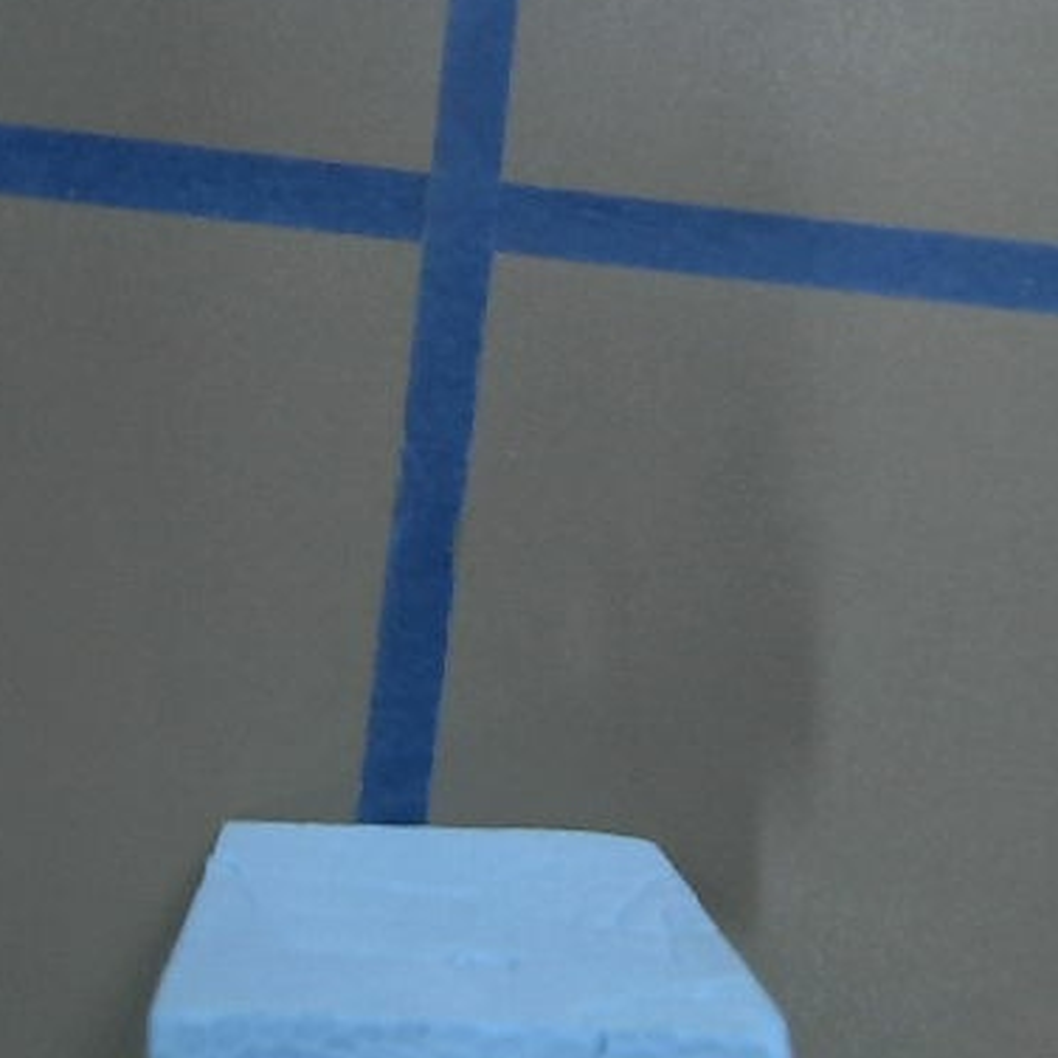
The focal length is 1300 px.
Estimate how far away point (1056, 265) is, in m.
0.19
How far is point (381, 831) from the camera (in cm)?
17.6
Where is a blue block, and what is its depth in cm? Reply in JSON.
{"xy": [358, 963], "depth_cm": 13.0}
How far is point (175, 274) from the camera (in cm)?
18.3
